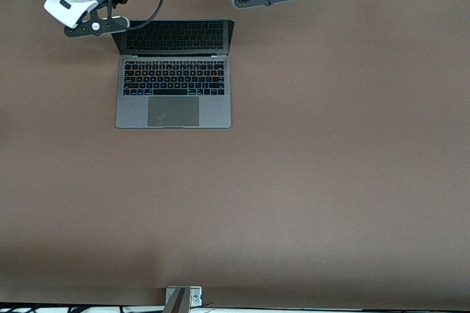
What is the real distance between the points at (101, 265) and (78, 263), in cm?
5.5
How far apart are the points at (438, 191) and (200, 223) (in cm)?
60.8
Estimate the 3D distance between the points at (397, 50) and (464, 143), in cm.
30.3
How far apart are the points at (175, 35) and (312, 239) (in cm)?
64.6
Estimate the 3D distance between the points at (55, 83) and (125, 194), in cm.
36.6
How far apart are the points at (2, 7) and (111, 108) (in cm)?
46.5
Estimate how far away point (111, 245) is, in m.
0.997
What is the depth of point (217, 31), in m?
1.163
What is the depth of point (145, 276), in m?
0.969
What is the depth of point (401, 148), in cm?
107.5
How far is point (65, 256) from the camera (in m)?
0.988
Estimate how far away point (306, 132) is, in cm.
109.0
